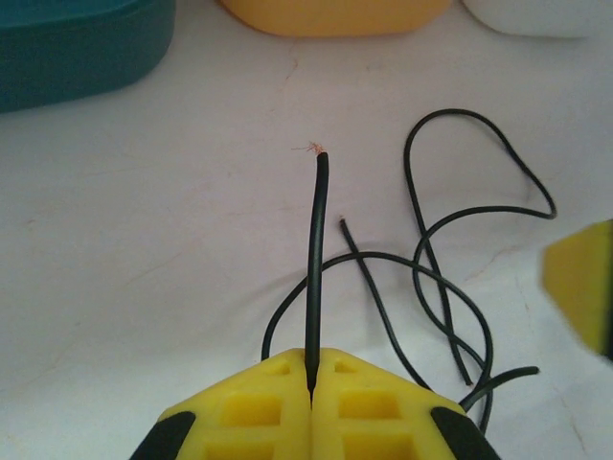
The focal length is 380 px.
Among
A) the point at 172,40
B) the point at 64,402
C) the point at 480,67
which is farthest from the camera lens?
the point at 480,67

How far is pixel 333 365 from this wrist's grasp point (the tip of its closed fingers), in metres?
0.014

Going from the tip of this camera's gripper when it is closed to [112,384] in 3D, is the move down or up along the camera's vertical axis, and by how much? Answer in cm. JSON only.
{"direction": "down", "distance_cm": 2.6}

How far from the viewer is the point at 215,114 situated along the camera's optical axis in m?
0.181

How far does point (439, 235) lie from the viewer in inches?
8.15

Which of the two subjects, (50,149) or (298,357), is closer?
(298,357)

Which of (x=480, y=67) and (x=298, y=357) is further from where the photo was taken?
(x=480, y=67)

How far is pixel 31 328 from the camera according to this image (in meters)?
0.142

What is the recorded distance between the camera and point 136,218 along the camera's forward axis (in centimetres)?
16.1

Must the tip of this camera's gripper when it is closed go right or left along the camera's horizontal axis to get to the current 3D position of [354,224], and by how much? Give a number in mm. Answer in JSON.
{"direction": "right", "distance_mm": 23}

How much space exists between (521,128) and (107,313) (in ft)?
0.846

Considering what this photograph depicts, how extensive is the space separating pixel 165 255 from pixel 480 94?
21.0 centimetres

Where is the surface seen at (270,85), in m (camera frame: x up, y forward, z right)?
(0.074, 0.193, -0.019)

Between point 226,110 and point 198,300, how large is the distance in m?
0.091

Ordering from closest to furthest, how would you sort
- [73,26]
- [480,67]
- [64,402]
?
[73,26]
[64,402]
[480,67]

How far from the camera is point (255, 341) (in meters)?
0.166

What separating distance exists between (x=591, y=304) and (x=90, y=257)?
0.172 metres

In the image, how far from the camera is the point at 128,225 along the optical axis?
0.160 m

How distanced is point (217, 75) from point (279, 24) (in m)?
0.039

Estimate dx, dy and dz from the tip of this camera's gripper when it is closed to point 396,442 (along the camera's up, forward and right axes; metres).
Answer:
(0.002, -0.035, 0.012)

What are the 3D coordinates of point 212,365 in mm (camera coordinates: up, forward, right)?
(-58, 159, -40)

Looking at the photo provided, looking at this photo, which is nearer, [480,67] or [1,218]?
[1,218]

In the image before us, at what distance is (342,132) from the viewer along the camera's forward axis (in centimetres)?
20.1

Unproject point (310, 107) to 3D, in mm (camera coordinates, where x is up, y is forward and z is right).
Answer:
(64, 198, 2)

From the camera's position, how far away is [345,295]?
0.602 ft

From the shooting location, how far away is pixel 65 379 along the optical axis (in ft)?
0.467
